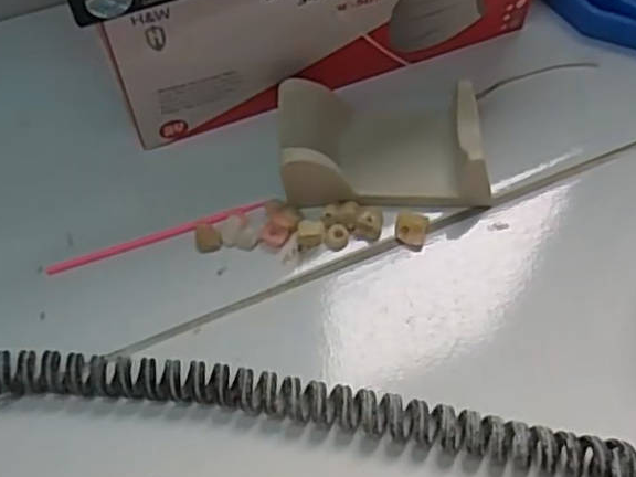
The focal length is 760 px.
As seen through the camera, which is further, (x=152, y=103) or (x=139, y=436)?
(x=152, y=103)

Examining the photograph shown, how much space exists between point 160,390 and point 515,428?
130mm

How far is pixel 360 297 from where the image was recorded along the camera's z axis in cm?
31.2

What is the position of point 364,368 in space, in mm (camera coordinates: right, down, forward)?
(18, 50, 292)

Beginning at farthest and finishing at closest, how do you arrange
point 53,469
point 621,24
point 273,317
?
1. point 621,24
2. point 273,317
3. point 53,469

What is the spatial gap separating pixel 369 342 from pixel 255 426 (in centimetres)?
5.3

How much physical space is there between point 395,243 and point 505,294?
0.166 feet

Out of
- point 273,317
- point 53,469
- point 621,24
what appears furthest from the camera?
point 621,24

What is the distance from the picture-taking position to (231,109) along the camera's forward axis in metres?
0.341

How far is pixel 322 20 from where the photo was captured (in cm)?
31.3

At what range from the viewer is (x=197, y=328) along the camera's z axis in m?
0.306

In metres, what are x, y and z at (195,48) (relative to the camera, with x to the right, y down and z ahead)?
(-0.048, -0.076, 0.303)

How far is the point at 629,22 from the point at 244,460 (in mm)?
271

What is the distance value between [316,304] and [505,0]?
173 mm

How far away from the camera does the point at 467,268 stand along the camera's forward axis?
1.046 feet

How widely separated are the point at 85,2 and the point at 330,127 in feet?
0.387

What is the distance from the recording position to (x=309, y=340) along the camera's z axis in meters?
0.300

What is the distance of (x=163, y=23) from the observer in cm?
28.7

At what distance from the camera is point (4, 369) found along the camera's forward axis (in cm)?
28.7

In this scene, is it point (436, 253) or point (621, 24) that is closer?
point (436, 253)

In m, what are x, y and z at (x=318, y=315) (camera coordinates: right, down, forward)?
(0.001, 0.031, 0.308)

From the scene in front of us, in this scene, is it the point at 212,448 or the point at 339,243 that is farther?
the point at 339,243

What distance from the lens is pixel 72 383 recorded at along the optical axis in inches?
11.19
